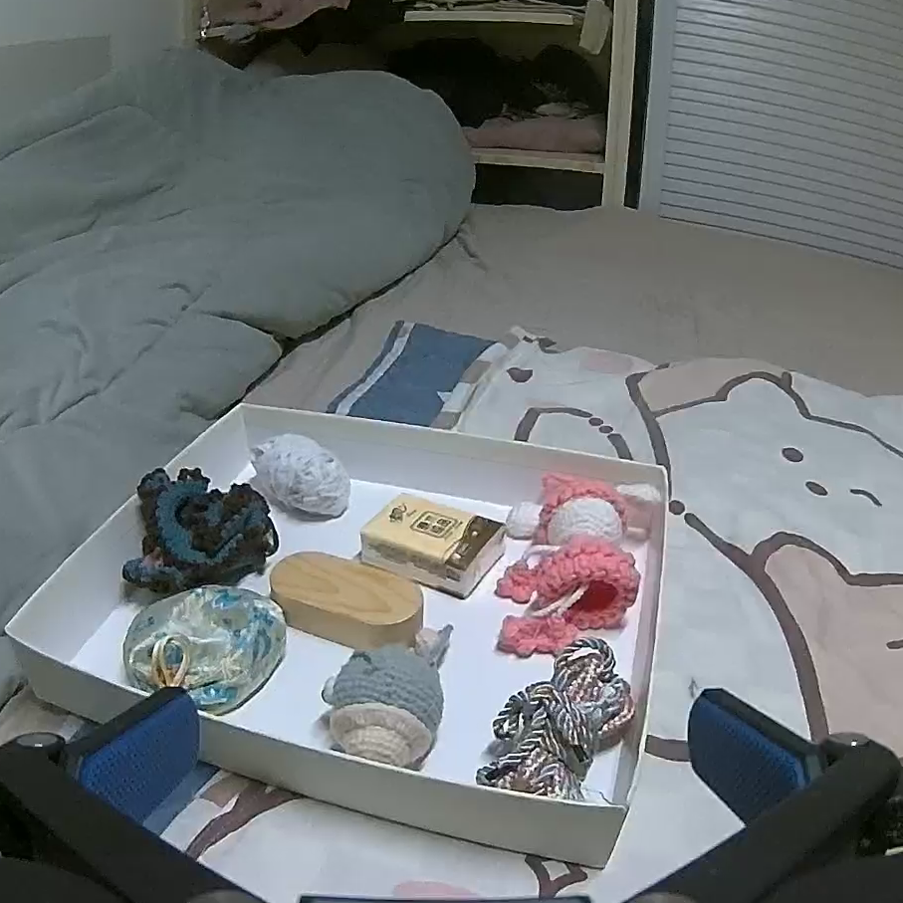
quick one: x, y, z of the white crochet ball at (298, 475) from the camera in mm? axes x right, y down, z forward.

-95, -31, 471

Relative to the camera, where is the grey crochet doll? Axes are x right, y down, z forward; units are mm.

-25, 73, 310

